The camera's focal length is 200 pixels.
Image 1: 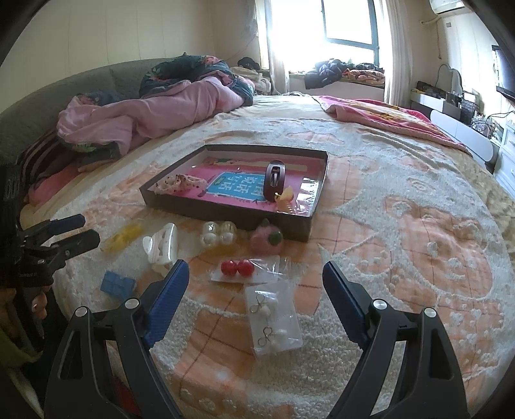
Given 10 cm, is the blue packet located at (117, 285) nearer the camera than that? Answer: no
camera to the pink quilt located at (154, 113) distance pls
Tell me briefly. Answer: 69.2 cm.
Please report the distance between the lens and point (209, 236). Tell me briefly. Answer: It's roughly 22.3 cm from the lens.
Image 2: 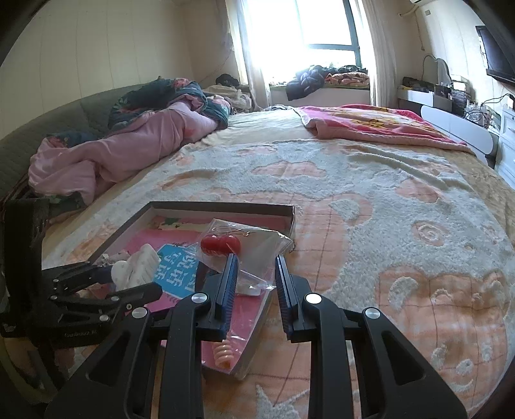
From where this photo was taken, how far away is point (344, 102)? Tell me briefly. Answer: I'd estimate 214.6 cm.
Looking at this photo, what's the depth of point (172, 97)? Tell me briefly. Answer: That's 101.2 cm.
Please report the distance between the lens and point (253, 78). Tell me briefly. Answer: About 211.2 cm from the camera.
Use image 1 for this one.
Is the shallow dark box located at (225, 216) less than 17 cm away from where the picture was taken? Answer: no
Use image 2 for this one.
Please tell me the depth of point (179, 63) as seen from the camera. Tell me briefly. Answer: 199.6 cm or so.
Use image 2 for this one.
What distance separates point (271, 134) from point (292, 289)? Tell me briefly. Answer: 79.4 cm
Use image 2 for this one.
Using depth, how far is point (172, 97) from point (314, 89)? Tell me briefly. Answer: Roughly 194.8 cm.
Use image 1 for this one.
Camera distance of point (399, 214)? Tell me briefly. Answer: Roughly 25.8 cm.
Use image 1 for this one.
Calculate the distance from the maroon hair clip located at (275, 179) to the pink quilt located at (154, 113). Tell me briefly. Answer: 69.7 cm
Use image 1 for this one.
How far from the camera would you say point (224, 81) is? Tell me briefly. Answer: I'd estimate 102.1 cm.
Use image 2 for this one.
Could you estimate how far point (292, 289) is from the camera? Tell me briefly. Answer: 8.5 cm or so.
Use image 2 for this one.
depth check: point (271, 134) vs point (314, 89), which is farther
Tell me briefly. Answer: The farther one is point (314, 89).
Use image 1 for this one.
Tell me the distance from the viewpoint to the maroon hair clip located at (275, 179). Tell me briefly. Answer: 32.2 cm or so.
